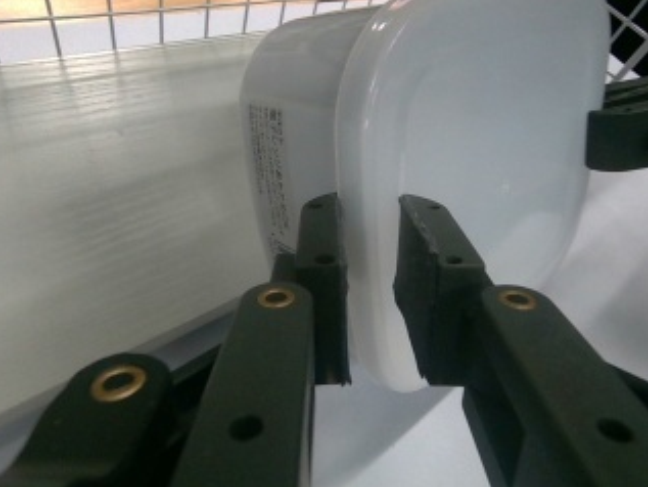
- camera depth of the spot at (577, 467): 0.045 m.
- the spot at (397, 195) vs the spot at (199, 187) farther: The spot at (199, 187).
- nearest pick (the spot at (148, 148), the spot at (182, 58)): The spot at (148, 148).
- the spot at (422, 29) camera range: 0.102 m.
- the spot at (364, 244) observed depth: 0.110 m.
- 3D distance between the spot at (182, 58) and the spot at (148, 148): 0.072 m.
- 3D distance between the spot at (577, 467) and the spot at (422, 29): 0.093 m.
